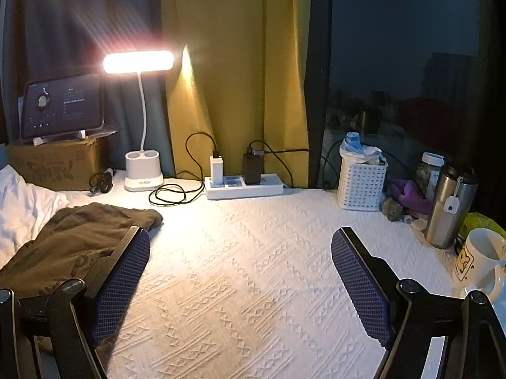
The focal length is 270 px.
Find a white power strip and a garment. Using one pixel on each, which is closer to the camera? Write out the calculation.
White power strip: pixel (232, 188), depth ≈ 62.3 cm
Garment: pixel (79, 235), depth ≈ 41.1 cm
Depths: 41.1 < 62.3
Answer: garment
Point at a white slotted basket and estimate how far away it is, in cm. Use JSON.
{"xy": [360, 186], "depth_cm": 54.5}
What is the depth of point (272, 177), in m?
0.678
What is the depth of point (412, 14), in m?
0.564
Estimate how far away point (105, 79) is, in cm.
61.1
